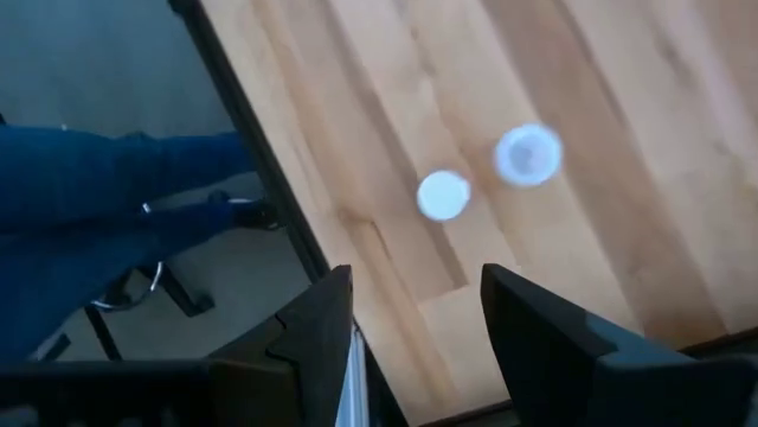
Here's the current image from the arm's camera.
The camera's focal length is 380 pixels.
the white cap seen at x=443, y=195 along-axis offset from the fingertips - 102 millimeters
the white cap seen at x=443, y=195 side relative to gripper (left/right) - right
